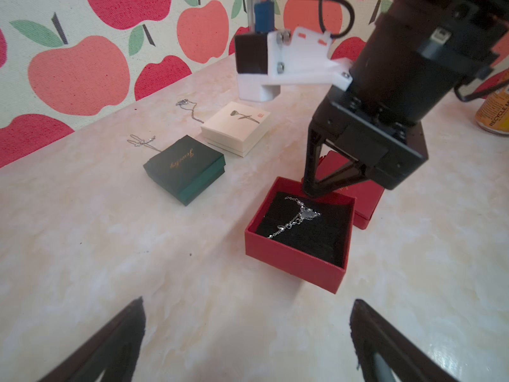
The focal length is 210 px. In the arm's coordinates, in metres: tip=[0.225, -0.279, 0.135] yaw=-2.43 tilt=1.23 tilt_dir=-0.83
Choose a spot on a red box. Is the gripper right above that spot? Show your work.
Red box: pixel (292, 260)
Where the gripper would land: (260, 354)
Error right in the picture ~ 0.029 m
Error up in the picture ~ 0.046 m
Picture right, in the arm's axes = (cos(yaw), sin(yaw)) = (cos(-2.43), sin(-2.43)) = (-0.757, -0.653)
Picture up, in the arm's axes = (-sin(yaw), cos(yaw)) = (0.653, -0.757)
Move = error right * picture right + error up * picture up = 0.029 * (-0.757, -0.653) + 0.046 * (0.653, -0.757) = (0.008, -0.054) m
Goal = tip + move = (0.225, -0.279) + (0.008, -0.054) = (0.233, -0.333) m
Distance to move = sqrt(0.008**2 + (-0.054)**2) = 0.055 m
Lined up (within 0.02 m)? 0.055 >= 0.02, so no
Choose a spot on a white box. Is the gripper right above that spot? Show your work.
White box: pixel (234, 129)
Where the gripper would land: (260, 354)
Error right in the picture ~ -0.030 m
Error up in the picture ~ 0.271 m
Picture right, in the arm's axes = (cos(yaw), sin(yaw)) = (cos(-2.43), sin(-2.43)) = (-0.757, -0.653)
Picture up, in the arm's axes = (-sin(yaw), cos(yaw)) = (0.653, -0.757)
Move = error right * picture right + error up * picture up = -0.030 * (-0.757, -0.653) + 0.271 * (0.653, -0.757) = (0.200, -0.186) m
Goal = tip + move = (0.225, -0.279) + (0.200, -0.186) = (0.425, -0.465) m
Distance to move = sqrt(0.200**2 + (-0.186)**2) = 0.273 m
Lined up (within 0.02 m)? 0.273 >= 0.02, so no
